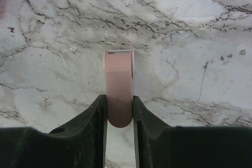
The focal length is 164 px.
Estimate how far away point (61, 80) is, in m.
0.174
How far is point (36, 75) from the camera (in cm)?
17.3
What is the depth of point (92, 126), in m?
0.082
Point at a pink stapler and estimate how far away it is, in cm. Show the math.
Location: (119, 83)
Endpoints: (106, 88), (133, 88)
Span in pixels = 133 - 106 = 27 px
True span ≈ 2.2 cm
Depth = focal length * true span / span in pixels = 164 * 2.2 / 27 = 13.4 cm
